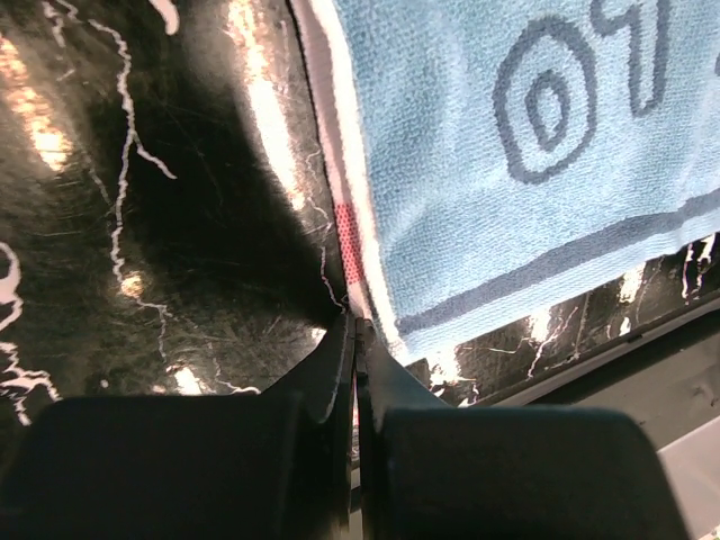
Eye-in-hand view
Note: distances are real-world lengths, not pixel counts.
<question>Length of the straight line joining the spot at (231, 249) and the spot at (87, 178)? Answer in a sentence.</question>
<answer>Measured in 3D, the distance from the spot at (231, 249) to the spot at (87, 178) is 3.8 centimeters.</answer>
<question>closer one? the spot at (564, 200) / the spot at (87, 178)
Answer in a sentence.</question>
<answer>Weighing the spot at (564, 200) against the spot at (87, 178) for camera distance, the nearer is the spot at (87, 178).</answer>
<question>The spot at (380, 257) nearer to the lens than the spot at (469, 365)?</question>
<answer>Yes</answer>
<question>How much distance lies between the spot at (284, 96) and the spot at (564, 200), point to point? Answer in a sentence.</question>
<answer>Between the spot at (284, 96) and the spot at (564, 200), the distance is 10.3 centimeters.</answer>
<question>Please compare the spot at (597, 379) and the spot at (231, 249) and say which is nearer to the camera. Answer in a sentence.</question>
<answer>Out of the spot at (597, 379) and the spot at (231, 249), closest to the camera is the spot at (231, 249).</answer>
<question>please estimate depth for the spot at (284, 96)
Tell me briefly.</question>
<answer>The spot at (284, 96) sits 10.7 centimeters from the camera.</answer>
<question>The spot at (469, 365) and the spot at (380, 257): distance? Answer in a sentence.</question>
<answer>The estimated distance from the spot at (380, 257) to the spot at (469, 365) is 8.5 centimeters.</answer>
